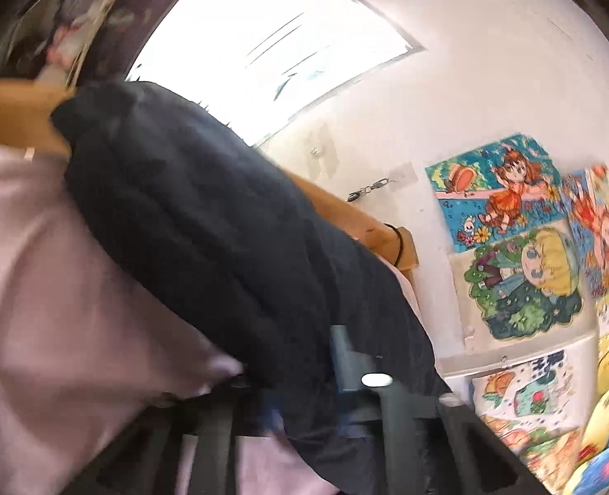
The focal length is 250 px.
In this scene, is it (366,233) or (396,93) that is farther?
(396,93)

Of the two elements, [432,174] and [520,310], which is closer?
[520,310]

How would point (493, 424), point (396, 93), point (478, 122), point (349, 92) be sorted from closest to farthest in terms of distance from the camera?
point (493, 424) < point (478, 122) < point (396, 93) < point (349, 92)

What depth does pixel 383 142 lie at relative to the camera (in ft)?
2.181

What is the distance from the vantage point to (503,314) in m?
0.419

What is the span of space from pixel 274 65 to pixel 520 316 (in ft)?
4.459

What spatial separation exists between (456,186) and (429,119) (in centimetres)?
22.1

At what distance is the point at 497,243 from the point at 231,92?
1373mm

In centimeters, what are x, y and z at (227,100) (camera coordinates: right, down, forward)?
(-41.9, -81.4, 117.9)

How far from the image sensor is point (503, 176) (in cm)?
45.8

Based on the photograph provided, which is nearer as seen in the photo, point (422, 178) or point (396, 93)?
point (422, 178)

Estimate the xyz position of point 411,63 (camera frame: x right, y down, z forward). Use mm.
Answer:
(360, -640, 643)

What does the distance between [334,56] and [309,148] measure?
1.575 ft

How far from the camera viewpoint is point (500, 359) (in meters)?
0.399

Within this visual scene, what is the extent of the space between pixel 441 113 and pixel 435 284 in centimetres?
47.7

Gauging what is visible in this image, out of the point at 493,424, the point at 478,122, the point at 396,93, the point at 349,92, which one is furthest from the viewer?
the point at 349,92

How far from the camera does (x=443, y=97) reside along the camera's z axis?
570 millimetres

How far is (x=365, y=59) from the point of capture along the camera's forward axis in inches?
29.63

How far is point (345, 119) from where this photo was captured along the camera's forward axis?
2.484 feet

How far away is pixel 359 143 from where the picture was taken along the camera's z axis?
0.710 m

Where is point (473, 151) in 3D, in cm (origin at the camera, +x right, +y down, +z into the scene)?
(42.8, -25.3, 50.8)

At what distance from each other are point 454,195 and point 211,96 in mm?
1321

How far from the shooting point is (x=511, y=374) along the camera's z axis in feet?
1.218
